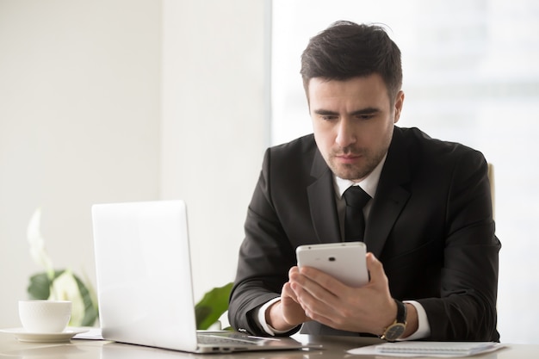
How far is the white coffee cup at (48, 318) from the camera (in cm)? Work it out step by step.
Edges: (19, 315), (70, 315)
True span ≈ 8.4 cm
Span in the image = 70 - 19 = 51 px
Focal length ≈ 1390 px
Distance from the camera = focal length × true span / span in the image = 1390 × 8.4 / 51 = 228.9 cm
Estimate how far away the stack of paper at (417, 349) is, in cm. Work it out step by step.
Edges: (349, 349), (499, 349)
True span ≈ 22.3 cm
Span in the image = 499 - 349 = 150 px
Distance from the camera = focal length × true span / span in the image = 1390 × 22.3 / 150 = 206.6 cm
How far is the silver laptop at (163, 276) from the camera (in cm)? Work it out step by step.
Edges: (92, 206), (318, 347)
True span ≈ 40.7 cm
Span in the image = √((318 - 92)² + (347 - 206)²) = 266 px
Distance from the camera = focal length × true span / span in the image = 1390 × 40.7 / 266 = 212.7 cm
